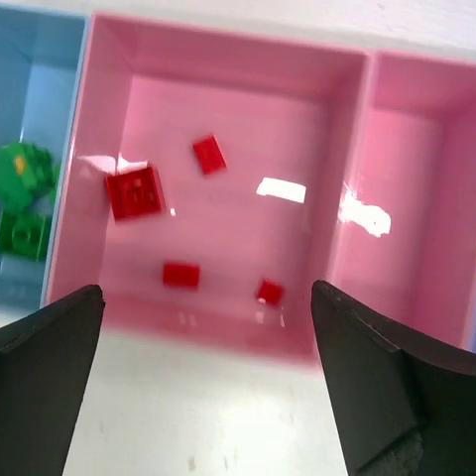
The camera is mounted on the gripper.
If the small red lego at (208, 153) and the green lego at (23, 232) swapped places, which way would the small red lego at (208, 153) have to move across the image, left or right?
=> left
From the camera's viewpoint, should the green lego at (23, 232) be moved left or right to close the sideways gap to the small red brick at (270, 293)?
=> right
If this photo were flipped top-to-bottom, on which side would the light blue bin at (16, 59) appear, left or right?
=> left
